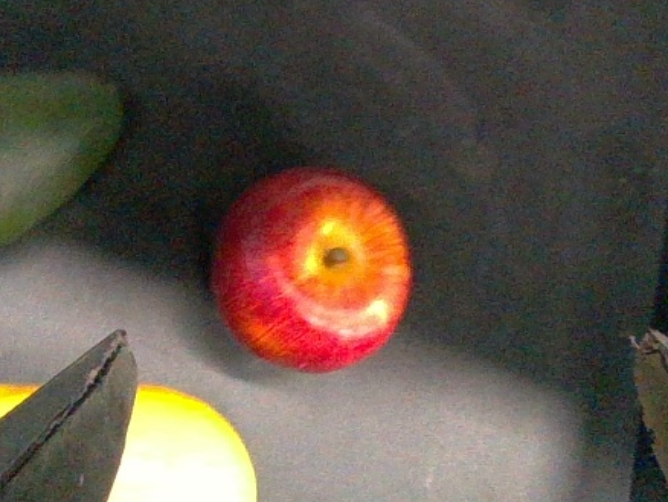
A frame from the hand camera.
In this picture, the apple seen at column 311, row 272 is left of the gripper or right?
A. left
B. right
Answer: A
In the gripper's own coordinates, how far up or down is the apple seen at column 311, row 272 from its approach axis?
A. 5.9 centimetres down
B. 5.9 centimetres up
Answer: A
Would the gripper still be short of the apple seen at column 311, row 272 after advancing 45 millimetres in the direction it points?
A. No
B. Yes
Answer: B
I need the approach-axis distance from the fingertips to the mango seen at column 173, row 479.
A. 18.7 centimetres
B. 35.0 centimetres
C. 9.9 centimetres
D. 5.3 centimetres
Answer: D
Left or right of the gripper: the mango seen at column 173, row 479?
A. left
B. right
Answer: A
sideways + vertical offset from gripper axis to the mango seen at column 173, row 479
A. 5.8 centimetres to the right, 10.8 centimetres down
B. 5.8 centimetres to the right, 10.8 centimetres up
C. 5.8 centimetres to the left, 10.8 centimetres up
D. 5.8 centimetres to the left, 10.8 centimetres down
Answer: D
